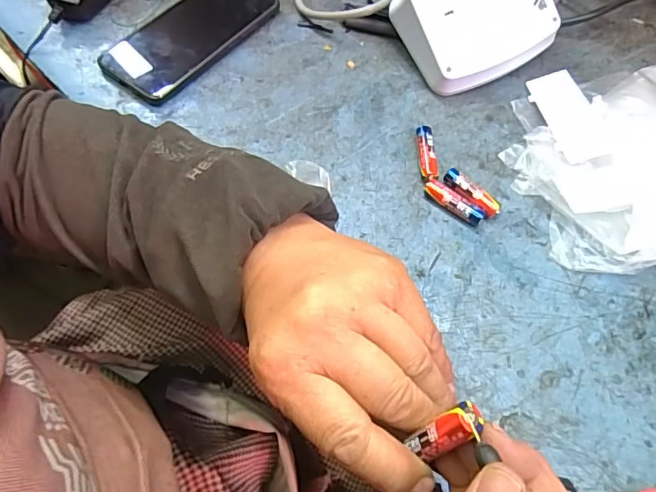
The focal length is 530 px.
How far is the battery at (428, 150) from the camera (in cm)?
42.4
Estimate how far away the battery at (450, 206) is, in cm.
40.1
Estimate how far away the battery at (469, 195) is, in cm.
40.4
